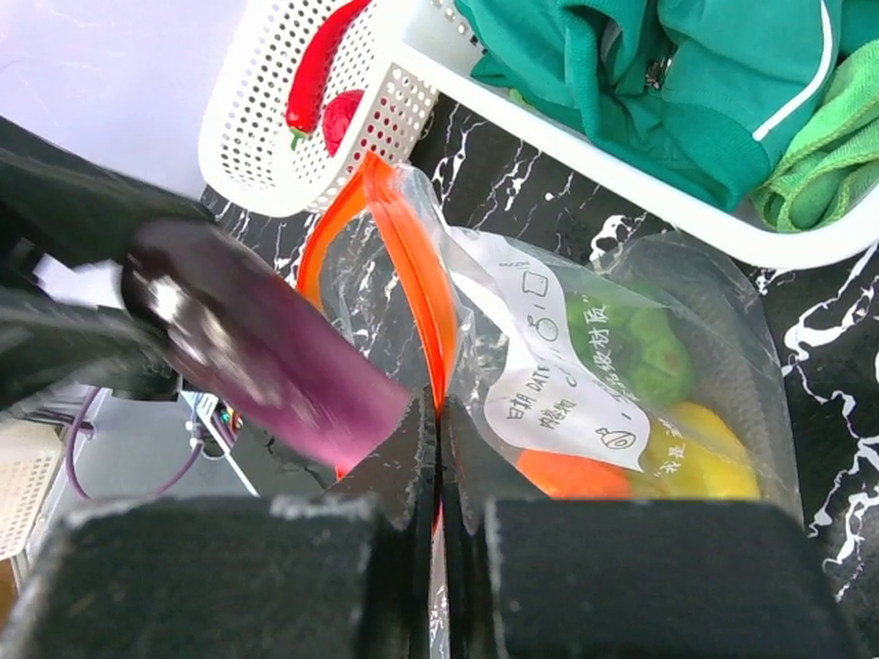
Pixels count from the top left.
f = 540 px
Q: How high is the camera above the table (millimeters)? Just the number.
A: 335
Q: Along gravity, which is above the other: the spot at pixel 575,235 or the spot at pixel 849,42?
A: spot at pixel 849,42
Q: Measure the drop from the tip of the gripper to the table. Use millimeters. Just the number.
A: 214
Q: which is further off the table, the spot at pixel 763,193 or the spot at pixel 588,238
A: spot at pixel 763,193
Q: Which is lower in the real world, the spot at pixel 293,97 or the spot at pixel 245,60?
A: spot at pixel 293,97
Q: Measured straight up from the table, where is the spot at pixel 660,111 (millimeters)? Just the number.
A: 55
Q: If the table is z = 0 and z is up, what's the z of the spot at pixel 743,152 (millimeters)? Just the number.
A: 59
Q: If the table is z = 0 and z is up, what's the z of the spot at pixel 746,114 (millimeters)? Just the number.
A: 64
